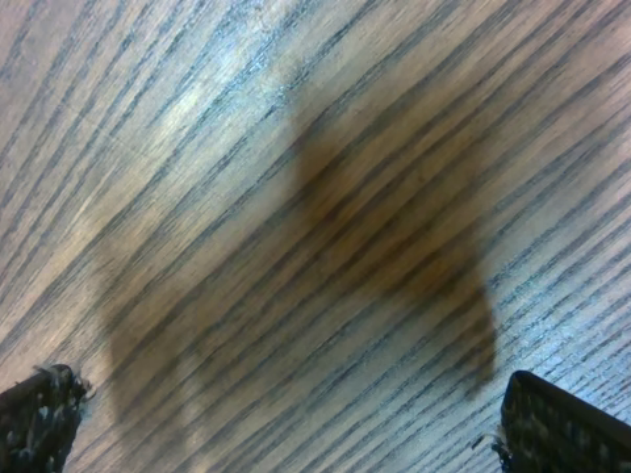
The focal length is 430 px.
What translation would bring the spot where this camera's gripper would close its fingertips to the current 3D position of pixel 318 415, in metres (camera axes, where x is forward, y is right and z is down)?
(0.017, 0.005, 0.013)

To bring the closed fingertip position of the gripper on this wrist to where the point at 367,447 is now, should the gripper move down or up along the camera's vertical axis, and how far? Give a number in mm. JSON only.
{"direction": "down", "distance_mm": 22}

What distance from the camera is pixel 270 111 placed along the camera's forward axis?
0.092 metres

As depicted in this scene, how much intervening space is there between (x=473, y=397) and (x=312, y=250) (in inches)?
2.16

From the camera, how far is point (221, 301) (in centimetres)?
10.5

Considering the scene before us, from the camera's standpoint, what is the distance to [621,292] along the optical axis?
9.8cm

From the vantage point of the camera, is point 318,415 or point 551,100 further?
point 318,415

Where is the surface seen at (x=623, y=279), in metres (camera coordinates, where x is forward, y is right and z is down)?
(0.097, 0.068, 0.010)

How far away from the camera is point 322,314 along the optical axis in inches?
4.09

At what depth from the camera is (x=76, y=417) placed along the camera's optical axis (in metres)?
0.090

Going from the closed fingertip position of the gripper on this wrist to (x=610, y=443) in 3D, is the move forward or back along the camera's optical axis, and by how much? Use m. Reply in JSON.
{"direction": "back", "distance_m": 0.028}

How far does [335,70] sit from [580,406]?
0.257ft

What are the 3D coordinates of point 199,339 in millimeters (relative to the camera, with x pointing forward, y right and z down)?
(108, -30, 27)

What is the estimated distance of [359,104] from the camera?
0.090 m

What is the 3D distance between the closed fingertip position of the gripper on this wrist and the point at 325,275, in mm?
27

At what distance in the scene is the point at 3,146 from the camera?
98 millimetres

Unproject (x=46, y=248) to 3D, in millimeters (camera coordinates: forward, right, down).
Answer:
(105, -68, 3)

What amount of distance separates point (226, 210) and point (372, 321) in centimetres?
4.4

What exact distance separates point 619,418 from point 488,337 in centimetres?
3.9

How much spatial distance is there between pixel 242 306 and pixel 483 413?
0.066 m

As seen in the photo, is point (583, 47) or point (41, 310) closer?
point (583, 47)

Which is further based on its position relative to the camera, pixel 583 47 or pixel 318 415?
pixel 318 415

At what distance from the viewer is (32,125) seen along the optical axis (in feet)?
0.315

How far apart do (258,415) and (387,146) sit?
0.252 feet

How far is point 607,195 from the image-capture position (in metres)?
0.092
